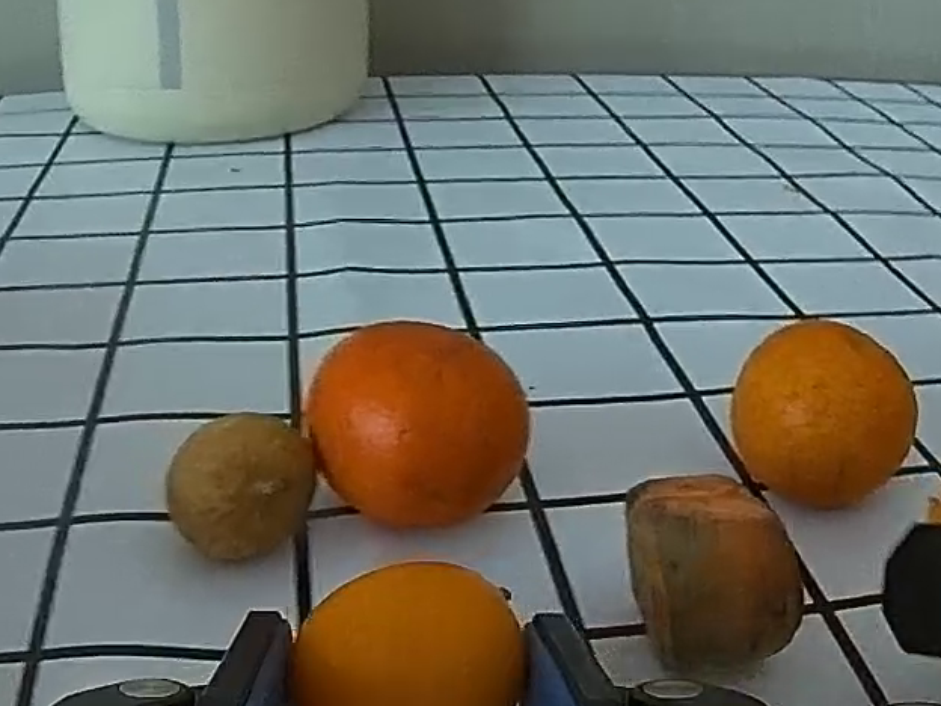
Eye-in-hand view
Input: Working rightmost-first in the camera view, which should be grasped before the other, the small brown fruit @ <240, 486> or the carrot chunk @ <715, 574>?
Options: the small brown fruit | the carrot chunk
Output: the carrot chunk
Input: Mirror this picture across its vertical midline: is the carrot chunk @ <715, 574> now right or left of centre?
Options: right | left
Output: left
